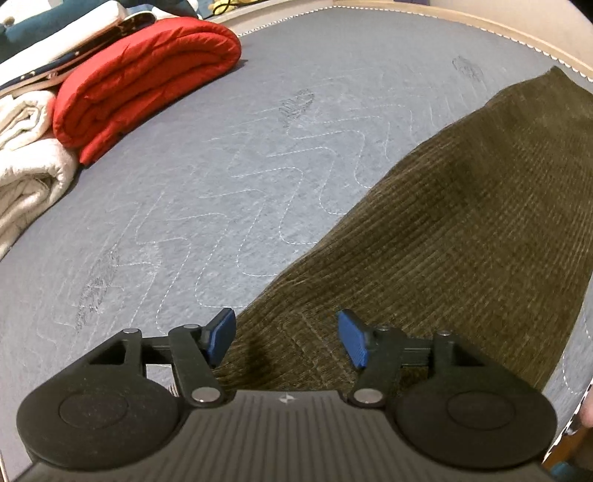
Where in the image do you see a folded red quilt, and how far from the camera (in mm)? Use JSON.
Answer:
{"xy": [148, 77], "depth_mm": 571}

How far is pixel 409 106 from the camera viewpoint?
370 millimetres

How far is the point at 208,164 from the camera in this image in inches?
16.12

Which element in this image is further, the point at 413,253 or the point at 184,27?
the point at 184,27

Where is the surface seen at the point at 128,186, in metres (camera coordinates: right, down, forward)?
(-0.306, -0.120, 0.458)

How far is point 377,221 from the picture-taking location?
20.6 centimetres

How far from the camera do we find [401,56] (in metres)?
0.504

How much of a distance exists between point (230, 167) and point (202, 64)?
51.1 centimetres

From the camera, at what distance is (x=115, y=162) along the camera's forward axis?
0.561m

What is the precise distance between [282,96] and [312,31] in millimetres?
625

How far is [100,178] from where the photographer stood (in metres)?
0.541

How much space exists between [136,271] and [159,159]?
26.5 cm

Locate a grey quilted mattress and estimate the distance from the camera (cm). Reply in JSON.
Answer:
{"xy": [230, 178], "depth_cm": 37.1}

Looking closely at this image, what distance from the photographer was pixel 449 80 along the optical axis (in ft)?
1.310

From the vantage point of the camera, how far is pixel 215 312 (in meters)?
0.256

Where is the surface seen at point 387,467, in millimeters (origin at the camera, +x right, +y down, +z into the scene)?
(19, 42, 39)

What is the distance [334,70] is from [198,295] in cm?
54.1

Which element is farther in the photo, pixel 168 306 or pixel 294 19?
pixel 294 19
